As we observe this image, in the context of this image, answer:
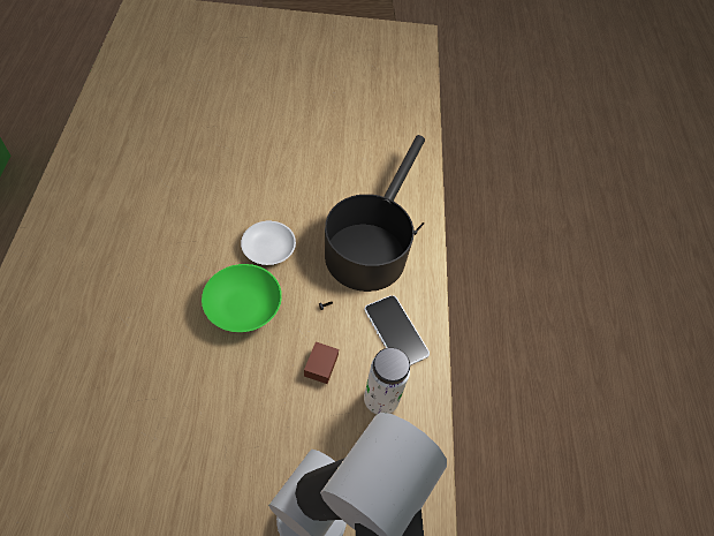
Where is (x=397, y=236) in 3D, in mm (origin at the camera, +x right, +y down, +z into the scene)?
(84, -64, 1227)

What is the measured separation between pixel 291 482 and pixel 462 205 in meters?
1.526

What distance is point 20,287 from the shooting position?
43.78 inches

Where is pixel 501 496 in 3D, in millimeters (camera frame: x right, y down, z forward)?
(386, 609, 1592)

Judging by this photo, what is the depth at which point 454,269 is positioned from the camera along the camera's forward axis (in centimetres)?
198.4

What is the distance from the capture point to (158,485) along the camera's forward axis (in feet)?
3.085

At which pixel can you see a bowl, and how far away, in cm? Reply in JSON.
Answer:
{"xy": [241, 297], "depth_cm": 113.1}

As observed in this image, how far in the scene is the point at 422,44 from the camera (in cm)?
160.5

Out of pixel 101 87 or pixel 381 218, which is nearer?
pixel 381 218

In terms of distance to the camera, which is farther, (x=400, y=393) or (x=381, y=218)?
(x=381, y=218)

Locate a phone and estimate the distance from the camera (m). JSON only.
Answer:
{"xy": [396, 329], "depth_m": 1.116}

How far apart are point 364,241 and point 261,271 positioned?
225 mm

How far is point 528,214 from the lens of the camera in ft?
7.015

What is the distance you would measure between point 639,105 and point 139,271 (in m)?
2.230

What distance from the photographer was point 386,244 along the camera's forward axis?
1225mm

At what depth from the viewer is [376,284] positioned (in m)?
1.144

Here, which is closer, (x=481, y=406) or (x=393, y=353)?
(x=393, y=353)

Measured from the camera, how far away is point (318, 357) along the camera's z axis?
104.9 cm

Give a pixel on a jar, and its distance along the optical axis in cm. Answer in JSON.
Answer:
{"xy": [386, 380], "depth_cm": 90.9}

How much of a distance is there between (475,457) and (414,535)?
1.197m
